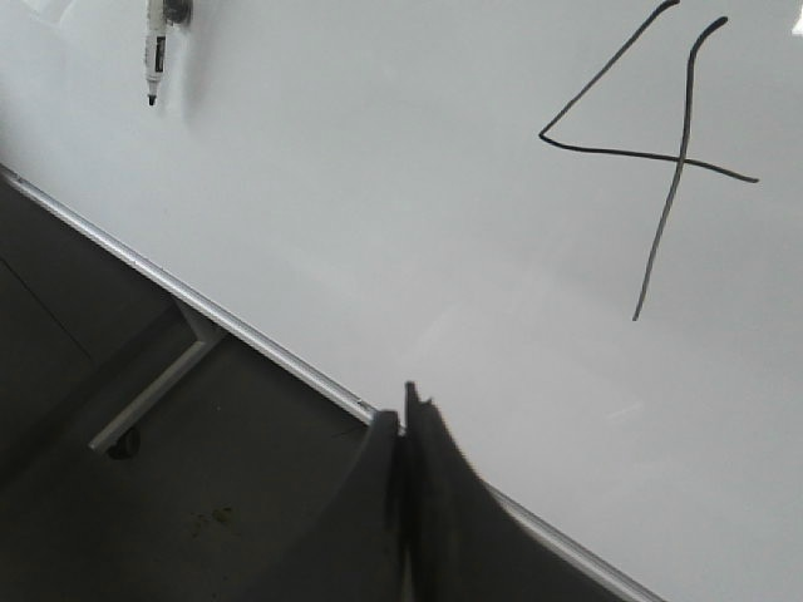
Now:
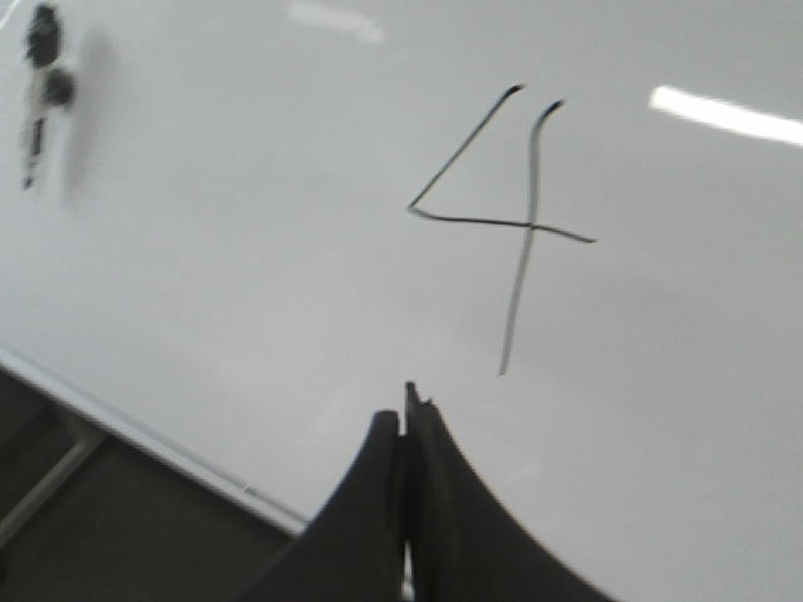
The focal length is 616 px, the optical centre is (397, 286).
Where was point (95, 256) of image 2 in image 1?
[216, 176]
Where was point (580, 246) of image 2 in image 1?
[740, 185]
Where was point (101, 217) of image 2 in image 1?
[220, 137]
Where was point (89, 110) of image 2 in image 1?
[206, 29]
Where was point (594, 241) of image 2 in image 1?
[756, 180]
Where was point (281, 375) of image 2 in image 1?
[392, 304]
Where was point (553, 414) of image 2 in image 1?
[684, 366]
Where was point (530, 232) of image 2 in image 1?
[679, 167]
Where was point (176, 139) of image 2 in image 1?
[292, 58]
